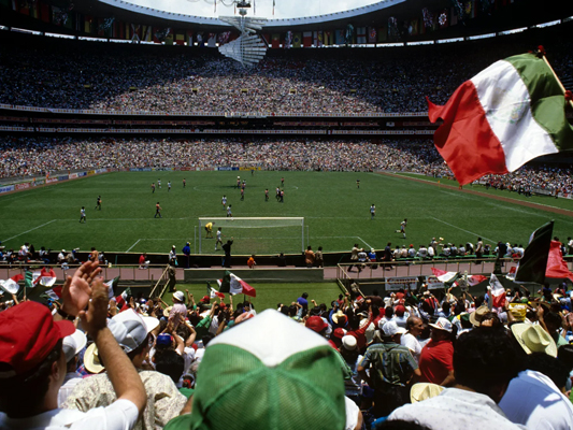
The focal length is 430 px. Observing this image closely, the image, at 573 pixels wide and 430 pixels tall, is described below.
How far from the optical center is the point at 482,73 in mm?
6393

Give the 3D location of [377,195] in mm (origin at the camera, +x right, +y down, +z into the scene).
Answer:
(9656, -2097, 45518)

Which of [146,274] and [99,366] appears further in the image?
[146,274]

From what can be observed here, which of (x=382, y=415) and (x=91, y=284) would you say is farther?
(x=382, y=415)

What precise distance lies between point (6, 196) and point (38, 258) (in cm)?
2745

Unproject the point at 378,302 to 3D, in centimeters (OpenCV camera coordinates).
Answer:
(243, 230, 1131)

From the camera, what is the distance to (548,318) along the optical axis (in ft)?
20.5

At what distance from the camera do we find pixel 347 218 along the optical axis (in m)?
33.3

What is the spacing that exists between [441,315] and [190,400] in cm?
840

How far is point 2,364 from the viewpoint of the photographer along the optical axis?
215 centimetres

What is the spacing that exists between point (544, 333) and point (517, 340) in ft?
1.02

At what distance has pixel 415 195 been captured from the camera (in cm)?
4575

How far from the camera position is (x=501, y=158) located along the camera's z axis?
610 cm

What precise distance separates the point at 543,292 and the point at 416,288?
473cm

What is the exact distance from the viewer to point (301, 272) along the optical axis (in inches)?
768

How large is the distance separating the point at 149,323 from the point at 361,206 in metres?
34.7

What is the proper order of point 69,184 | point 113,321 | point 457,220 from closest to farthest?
point 113,321 < point 457,220 < point 69,184

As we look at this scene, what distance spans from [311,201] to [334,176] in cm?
2541

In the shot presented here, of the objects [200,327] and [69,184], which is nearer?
[200,327]

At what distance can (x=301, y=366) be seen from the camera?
160 cm

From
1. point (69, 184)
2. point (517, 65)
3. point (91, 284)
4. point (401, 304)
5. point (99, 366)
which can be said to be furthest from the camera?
point (69, 184)

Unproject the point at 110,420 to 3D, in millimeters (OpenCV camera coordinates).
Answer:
(-889, 1039, 2190)

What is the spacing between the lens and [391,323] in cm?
653
